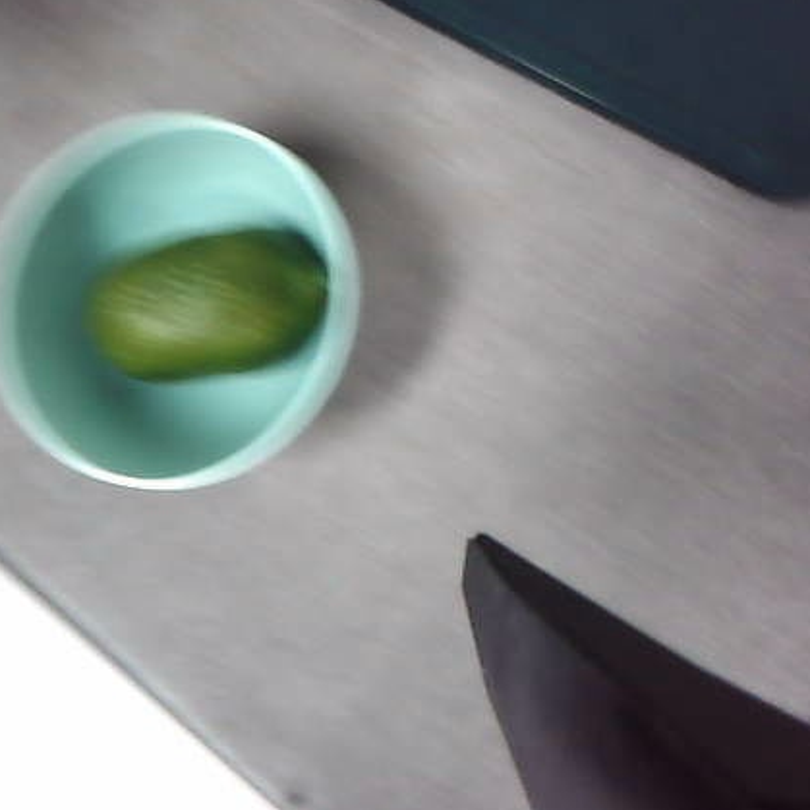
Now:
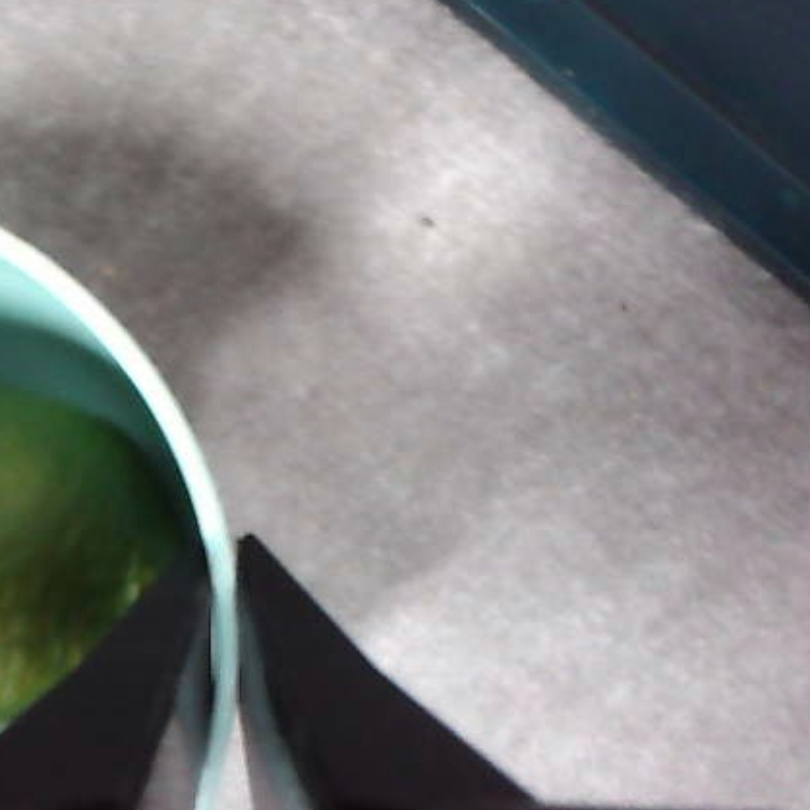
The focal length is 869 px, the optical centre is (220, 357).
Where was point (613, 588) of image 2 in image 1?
[548, 278]
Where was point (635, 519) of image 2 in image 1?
[552, 240]
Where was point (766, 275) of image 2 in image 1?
[591, 115]
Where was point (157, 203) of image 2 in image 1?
[304, 130]
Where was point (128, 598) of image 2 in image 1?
moved
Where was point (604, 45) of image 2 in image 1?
[498, 28]
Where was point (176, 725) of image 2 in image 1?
on the gripper
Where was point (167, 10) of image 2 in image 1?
[306, 48]
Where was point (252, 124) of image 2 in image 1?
[347, 88]
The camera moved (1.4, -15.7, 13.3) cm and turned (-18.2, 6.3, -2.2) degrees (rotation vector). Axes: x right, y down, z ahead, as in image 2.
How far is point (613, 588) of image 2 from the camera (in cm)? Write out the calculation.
Same point in image 1: (548, 278)
Lens distortion: small
Corrected for the turn = (548, 278) rotated by (18.2, -6.3, 2.2) degrees = (472, 1)
Shift in y = 1 − 588 = -587 px
Pixels from centre = 1 − 357 = -356 px
Depth = (focal length × move down − pixels from centre × move ahead) / shift = (869 × (-15.7) − (-356) × 13.3) / (-587) = (-13643.3 − (-4734.8)) / (-587) = -8908.5 / (-587) = 15.2 cm
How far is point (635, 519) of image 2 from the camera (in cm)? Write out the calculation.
Same point in image 1: (552, 240)
Lens distortion: small
Corrected for the turn = (552, 240) rotated by (18.2, -6.3, 2.2) degrees = (482, -41)
Shift in y = -41 − 519 = -560 px
Pixels from centre = -41 − 357 = -398 px
Depth = (focal length × move down − pixels from centre × move ahead) / shift = (869 × (-15.7) − (-398) × 13.3) / (-560) = (-13643.3 − (-5293.4)) / (-560) = -8349.9 / (-560) = 14.9 cm
